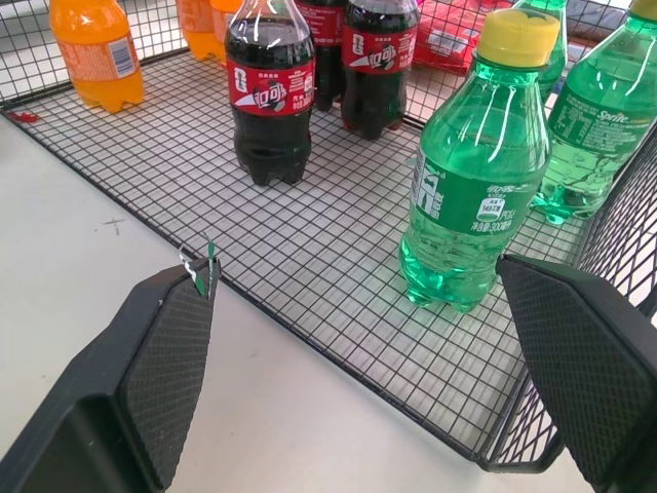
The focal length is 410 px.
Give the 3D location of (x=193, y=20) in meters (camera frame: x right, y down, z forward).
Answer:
(-0.147, -0.254, 0.453)

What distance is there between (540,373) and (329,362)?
15.9 cm

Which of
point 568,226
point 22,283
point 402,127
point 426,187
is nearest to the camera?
point 426,187

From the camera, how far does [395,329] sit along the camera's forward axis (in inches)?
9.81

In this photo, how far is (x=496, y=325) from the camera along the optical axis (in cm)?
25.6

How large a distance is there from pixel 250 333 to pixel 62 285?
0.420 ft

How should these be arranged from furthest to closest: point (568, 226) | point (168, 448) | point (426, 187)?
point (568, 226), point (426, 187), point (168, 448)

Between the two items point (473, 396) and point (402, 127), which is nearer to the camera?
point (473, 396)

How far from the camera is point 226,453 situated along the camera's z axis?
19.4cm

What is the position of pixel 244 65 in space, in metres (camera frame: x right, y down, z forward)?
(-0.052, -0.118, 0.265)

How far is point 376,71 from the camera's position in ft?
1.11

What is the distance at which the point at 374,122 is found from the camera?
375 millimetres

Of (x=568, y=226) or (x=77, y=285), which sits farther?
(x=568, y=226)

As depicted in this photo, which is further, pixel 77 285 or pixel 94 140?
pixel 94 140

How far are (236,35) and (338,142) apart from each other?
0.504 feet

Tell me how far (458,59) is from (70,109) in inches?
16.91

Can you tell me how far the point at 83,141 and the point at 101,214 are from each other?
11.3cm

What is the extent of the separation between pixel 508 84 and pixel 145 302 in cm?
16.9

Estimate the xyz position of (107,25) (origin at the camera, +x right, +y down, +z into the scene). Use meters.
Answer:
(-0.187, -0.190, 0.345)

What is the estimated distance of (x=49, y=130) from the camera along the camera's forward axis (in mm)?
380

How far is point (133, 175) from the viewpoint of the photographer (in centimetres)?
33.8

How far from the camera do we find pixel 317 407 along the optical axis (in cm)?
21.3

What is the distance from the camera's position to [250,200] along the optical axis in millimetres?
323
